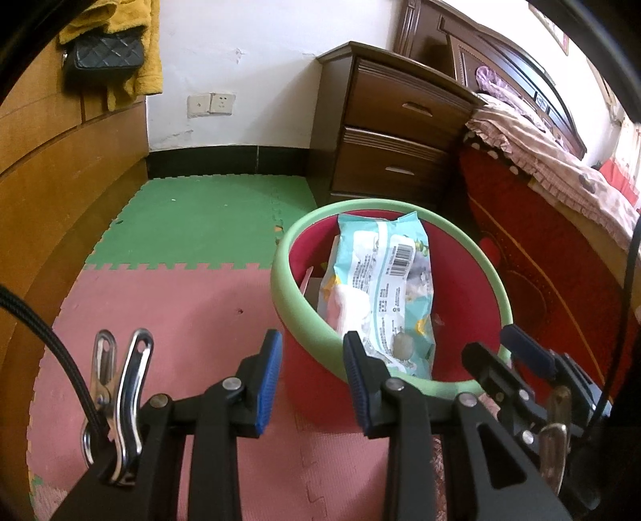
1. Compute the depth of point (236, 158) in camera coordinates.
Close to 33.8 in.
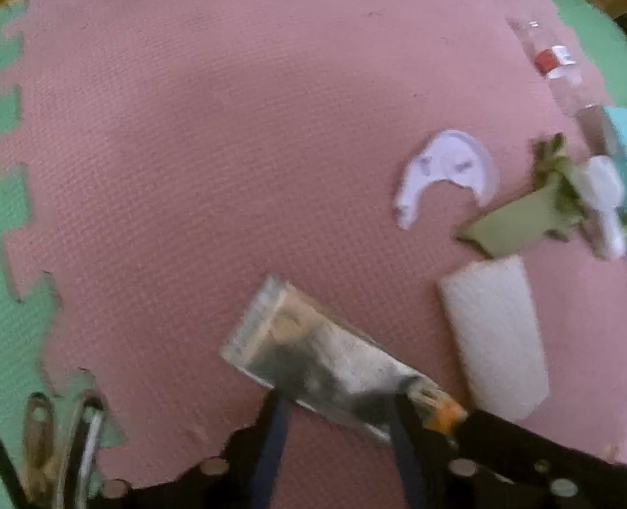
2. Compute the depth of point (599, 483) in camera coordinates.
Close to 2.5 in.
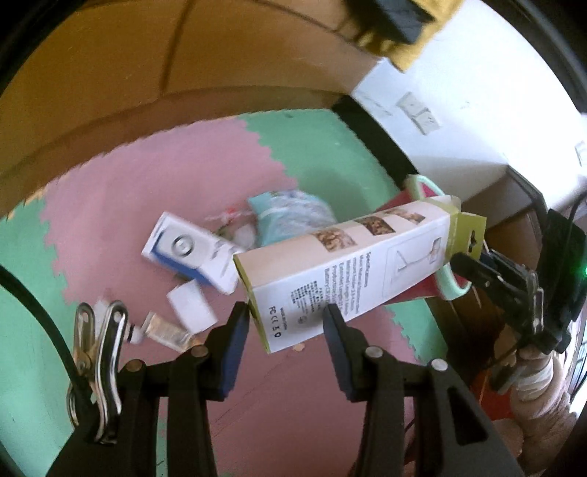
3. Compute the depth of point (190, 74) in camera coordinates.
Close to 11.1 in.
